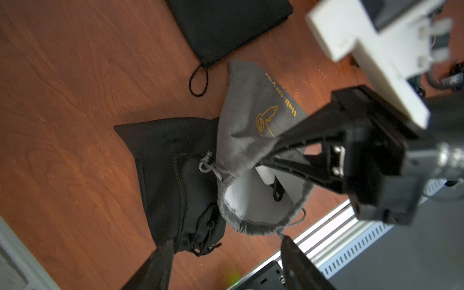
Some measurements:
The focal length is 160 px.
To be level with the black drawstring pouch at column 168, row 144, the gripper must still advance 7.0 inches.
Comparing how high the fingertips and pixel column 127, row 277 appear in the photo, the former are higher.
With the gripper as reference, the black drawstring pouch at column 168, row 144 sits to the left.
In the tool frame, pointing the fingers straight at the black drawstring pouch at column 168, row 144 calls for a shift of 3.8 inches to the left and 0.9 inches down.
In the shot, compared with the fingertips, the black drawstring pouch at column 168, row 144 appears higher.
